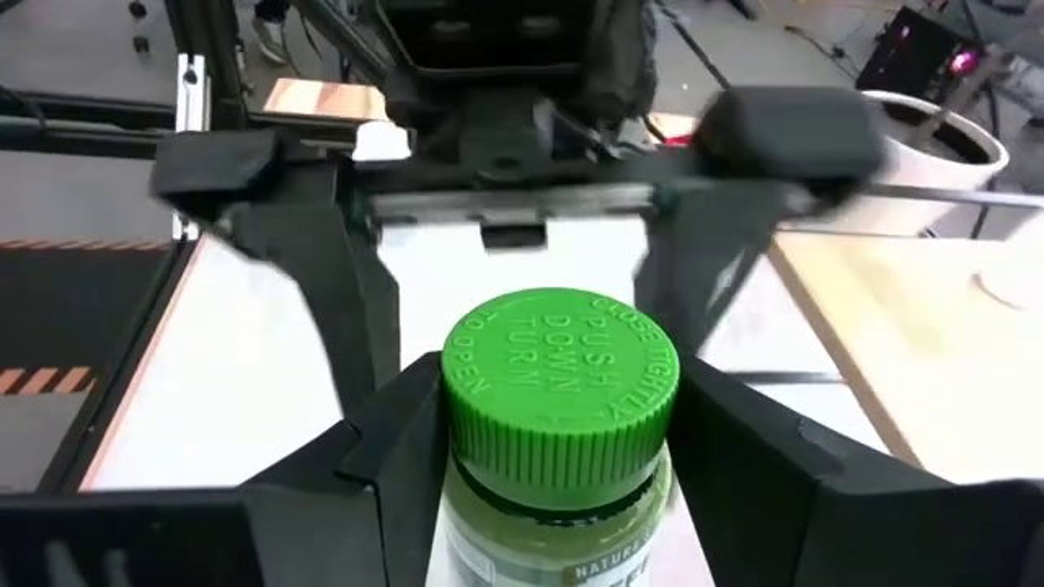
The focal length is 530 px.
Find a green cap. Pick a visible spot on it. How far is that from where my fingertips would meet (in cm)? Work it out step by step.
Where the fingertips would meet: pixel (574, 381), depth ≈ 10.9 cm
Green cap: pixel (560, 361), depth ≈ 9.4 cm
Forward = object depth − fingertip depth = 9.4 − 10.9 = -1.5 cm
Right of the fingertips ≈ -0.4 cm
Down from the fingertips ≈ -0.6 cm
Distance = √(forward² + right² + down²) = √((-1.5)² + (-0.4)² + (-0.6)²) = 1.7 cm
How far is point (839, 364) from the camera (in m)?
0.250
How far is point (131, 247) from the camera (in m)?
1.610
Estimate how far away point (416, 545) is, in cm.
7.9
